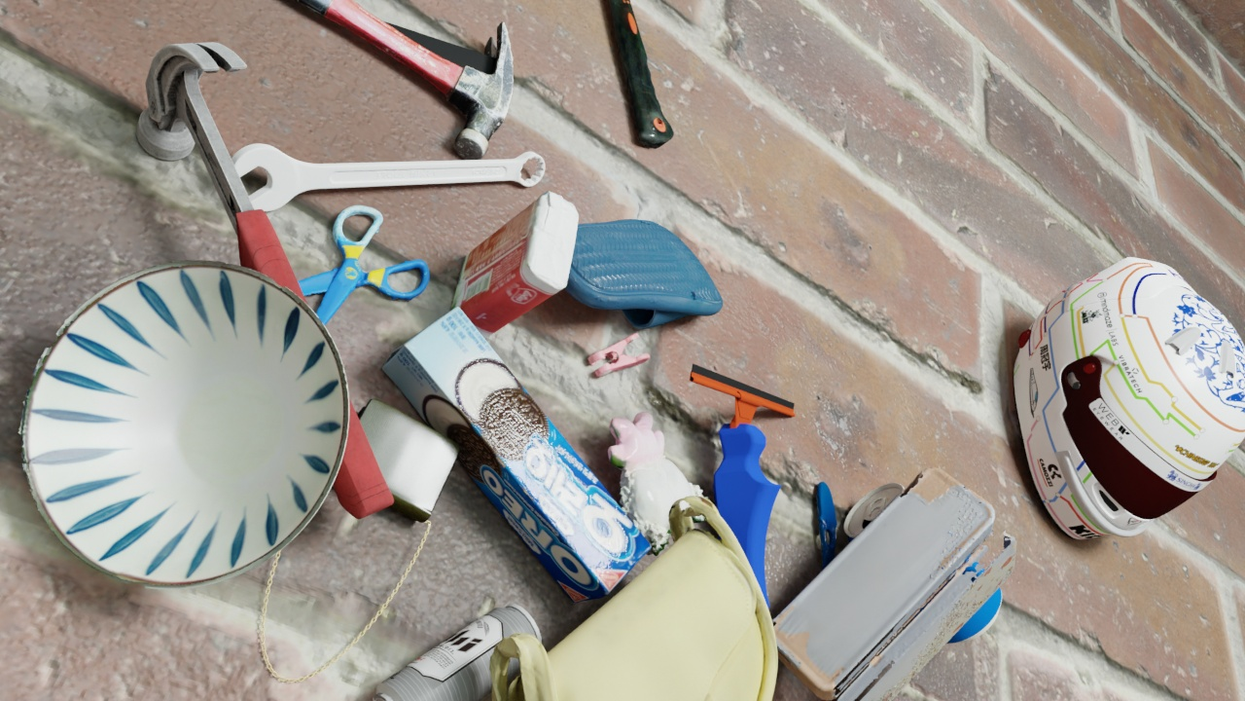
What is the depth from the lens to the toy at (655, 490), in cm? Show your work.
Edges: (614, 418), (658, 552)
True span parallel to the image plane: about 11.3 cm
Span in the image = sqrt((658 - 614)^2 + (552 - 418)^2) = 141 px
Focal length: about 890 px
Depth = focal length * true span / span in the image = 890 * 11.3 / 141 = 71.3 cm
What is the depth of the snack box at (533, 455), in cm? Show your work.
Edges: (416, 334), (618, 581)
True span parallel to the image plane: about 23.0 cm
Span in the image = sqrt((618 - 416)^2 + (581 - 334)^2) = 319 px
Depth = focal length * true span / span in the image = 890 * 23.0 / 319 = 64.2 cm
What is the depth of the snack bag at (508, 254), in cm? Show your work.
Edges: (454, 307), (577, 211)
True span parallel to the image plane: about 11.7 cm
Span in the image = sqrt((577 - 454)^2 + (307 - 211)^2) = 156 px
Depth = focal length * true span / span in the image = 890 * 11.7 / 156 = 66.8 cm
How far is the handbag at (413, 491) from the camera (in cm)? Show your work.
Edges: (426, 426), (274, 680)
True span parallel to the image plane: about 19.0 cm
Span in the image = sqrt((426 - 274)^2 + (680 - 426)^2) = 296 px
Depth = focal length * true span / span in the image = 890 * 19.0 / 296 = 57.1 cm
